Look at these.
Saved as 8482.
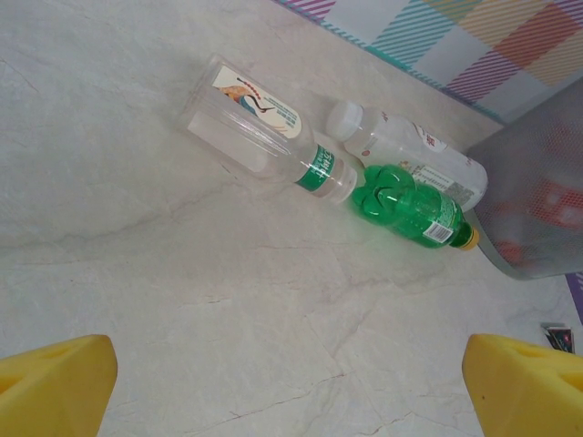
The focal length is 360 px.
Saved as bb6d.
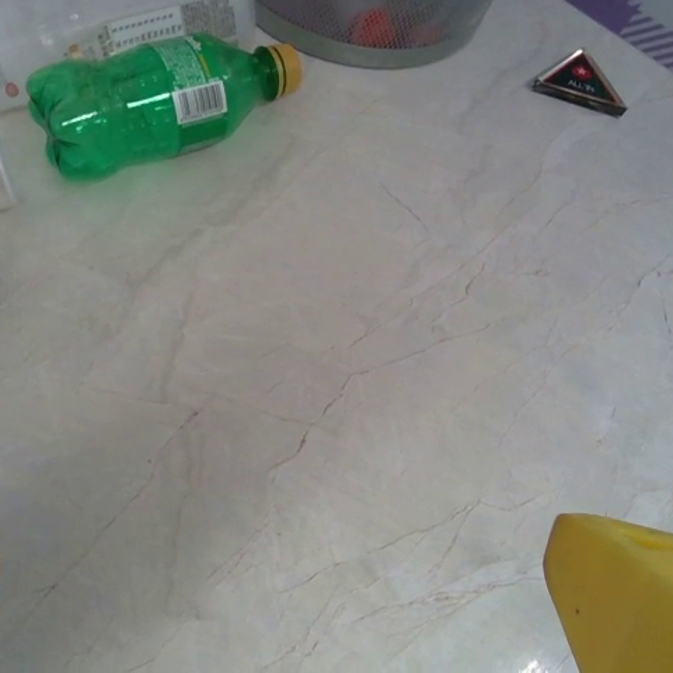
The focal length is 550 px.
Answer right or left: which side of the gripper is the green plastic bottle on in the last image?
Left.

